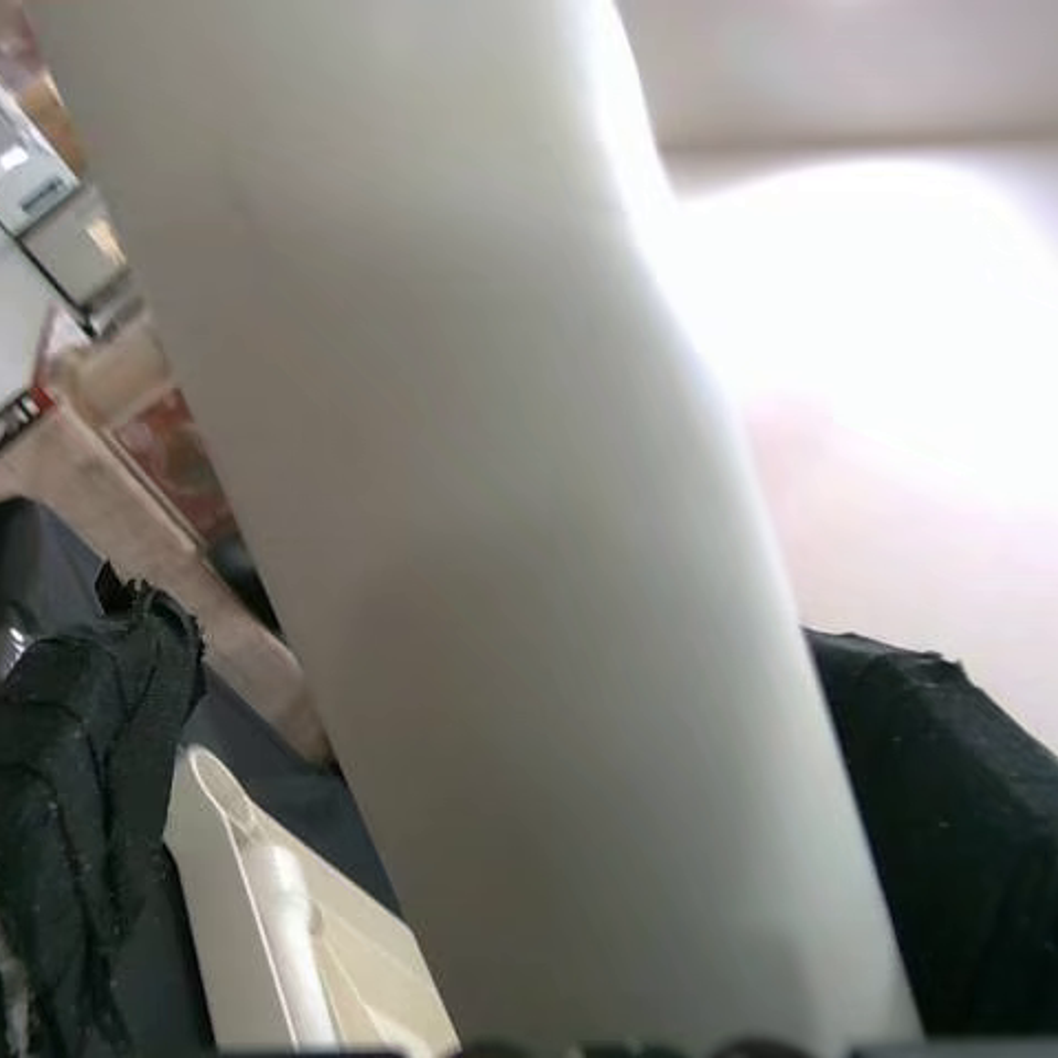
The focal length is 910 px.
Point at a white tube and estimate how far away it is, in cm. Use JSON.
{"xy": [389, 208], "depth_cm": 6.5}
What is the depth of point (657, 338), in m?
0.066
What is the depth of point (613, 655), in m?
0.065
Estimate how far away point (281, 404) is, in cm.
7.0
